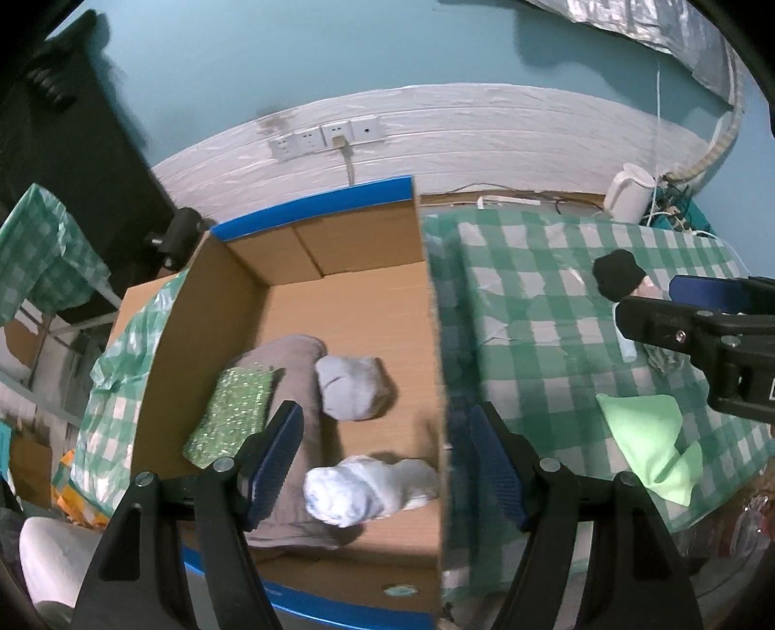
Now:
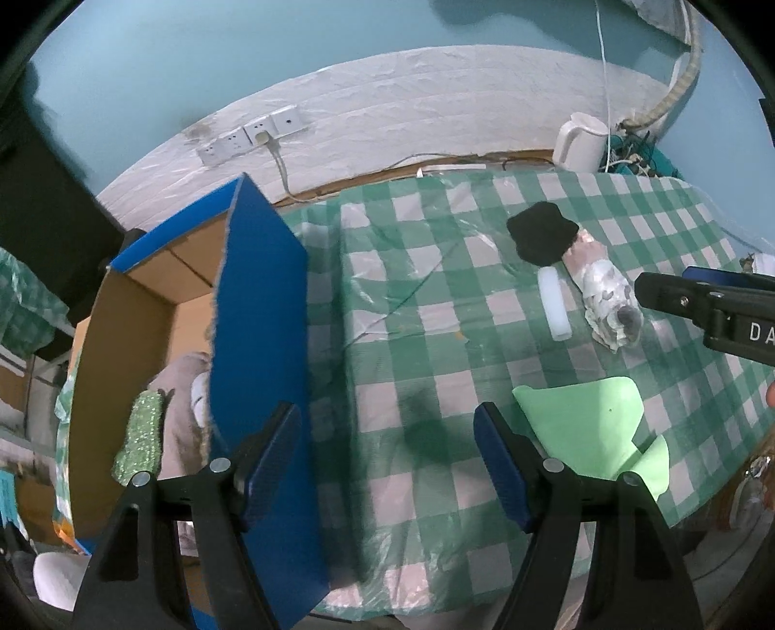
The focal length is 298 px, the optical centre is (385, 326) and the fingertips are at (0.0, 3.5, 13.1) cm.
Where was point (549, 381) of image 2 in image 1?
[619, 392]
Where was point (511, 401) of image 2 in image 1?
[595, 404]
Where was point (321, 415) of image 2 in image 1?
[454, 405]
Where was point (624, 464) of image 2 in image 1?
[668, 462]
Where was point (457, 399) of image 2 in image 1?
[559, 399]
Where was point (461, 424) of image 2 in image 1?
[562, 419]
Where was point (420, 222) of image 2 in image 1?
[526, 251]
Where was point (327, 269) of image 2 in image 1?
[447, 278]
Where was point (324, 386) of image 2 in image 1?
[455, 380]
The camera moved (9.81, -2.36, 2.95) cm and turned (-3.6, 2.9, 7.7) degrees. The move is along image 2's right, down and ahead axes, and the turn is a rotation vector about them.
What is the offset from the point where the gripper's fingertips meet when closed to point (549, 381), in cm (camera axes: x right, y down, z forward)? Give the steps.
Match in image 1: (619, 392)
Lens distortion: too large to triangulate
Estimated depth: about 21.0 cm
Right of the camera: about 13.1 cm
Down from the camera: about 4.4 cm
Offset = (right, down, depth) - fingertips = (13.1, 4.4, 21.0) - (0.0, 3.5, 13.1) = (13.1, 0.9, 7.9) cm
Between the fingers? no
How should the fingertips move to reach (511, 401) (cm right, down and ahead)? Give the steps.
Match in image 1: (595, 404)
Lens distortion: too large to triangulate
Estimated depth: about 20.7 cm
Right of the camera: about 9.6 cm
Down from the camera: about 5.7 cm
Offset = (right, down, depth) - fingertips = (9.6, 5.7, 20.7) - (0.0, 3.5, 13.1) = (9.6, 2.2, 7.6) cm
Between the fingers? no
